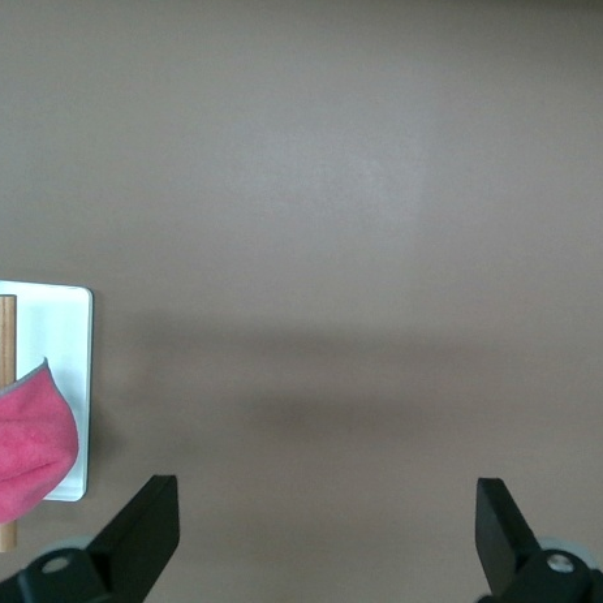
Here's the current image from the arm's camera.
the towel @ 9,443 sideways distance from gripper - left: 29.2 cm
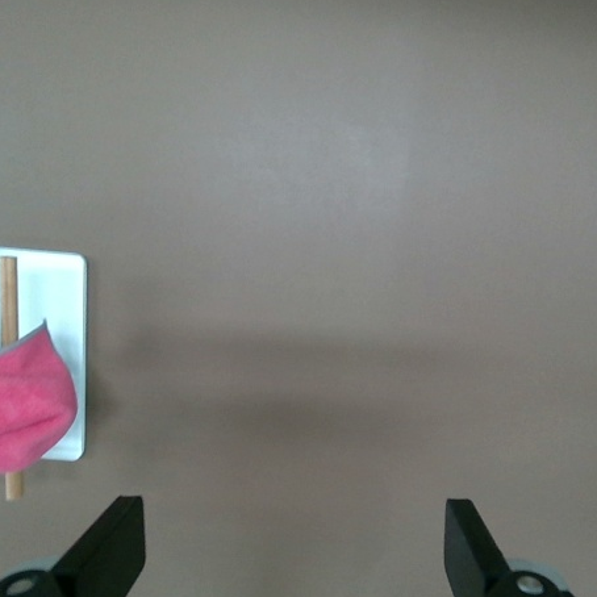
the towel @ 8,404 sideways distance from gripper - left: 28.0 cm
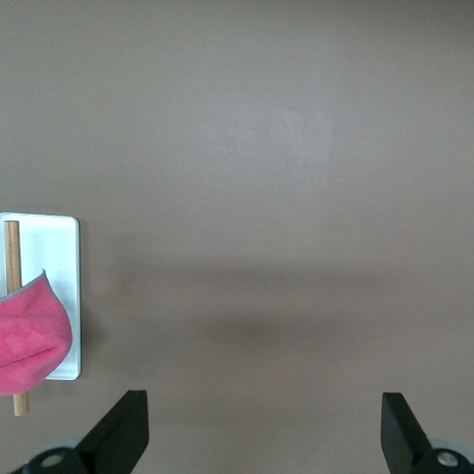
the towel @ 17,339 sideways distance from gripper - left: 30.0 cm
